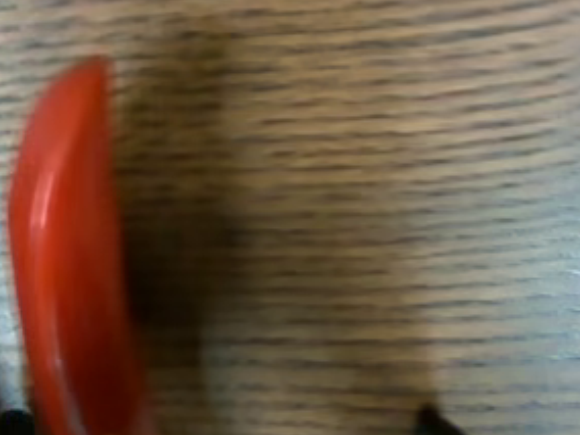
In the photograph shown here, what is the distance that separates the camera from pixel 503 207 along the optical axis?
0.265 feet

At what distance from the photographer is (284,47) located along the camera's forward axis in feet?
0.231

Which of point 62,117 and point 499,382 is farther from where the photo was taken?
point 499,382

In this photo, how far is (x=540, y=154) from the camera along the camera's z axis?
0.255 feet

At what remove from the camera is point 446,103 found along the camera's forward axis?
2.92 inches

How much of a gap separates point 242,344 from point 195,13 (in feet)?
0.144

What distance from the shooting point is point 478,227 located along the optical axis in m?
0.082

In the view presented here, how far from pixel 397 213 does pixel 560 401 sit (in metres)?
0.039

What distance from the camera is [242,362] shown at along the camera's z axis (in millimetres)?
91

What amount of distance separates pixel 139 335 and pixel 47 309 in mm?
18

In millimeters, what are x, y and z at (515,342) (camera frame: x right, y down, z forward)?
(29, 16, 91)

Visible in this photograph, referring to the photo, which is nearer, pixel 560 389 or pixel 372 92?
pixel 372 92

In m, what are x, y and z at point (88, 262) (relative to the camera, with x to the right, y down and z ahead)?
(-0.022, 0.005, 0.072)

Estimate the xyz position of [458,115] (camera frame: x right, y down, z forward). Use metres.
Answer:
(0.018, -0.011, 0.075)

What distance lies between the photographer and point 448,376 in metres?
0.093

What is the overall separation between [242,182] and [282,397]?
0.111 feet

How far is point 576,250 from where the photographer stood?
84 mm

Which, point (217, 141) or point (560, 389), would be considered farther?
point (560, 389)

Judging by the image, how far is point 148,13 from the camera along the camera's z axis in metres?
0.067

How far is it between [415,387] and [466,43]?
48 mm
